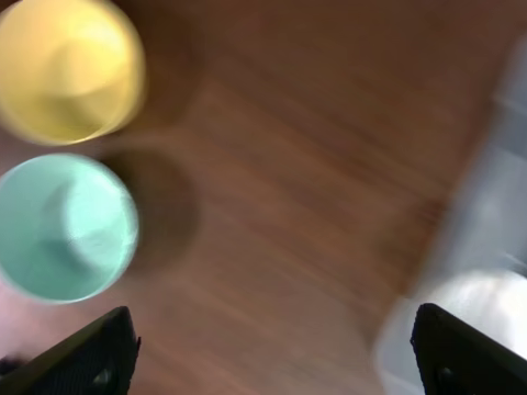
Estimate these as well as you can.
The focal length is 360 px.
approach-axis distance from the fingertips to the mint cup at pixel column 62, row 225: 21.0 cm
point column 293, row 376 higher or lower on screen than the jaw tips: lower
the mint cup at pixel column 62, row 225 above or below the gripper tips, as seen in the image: above
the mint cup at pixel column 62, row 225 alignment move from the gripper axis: 19.9 cm left, 9.3 cm down
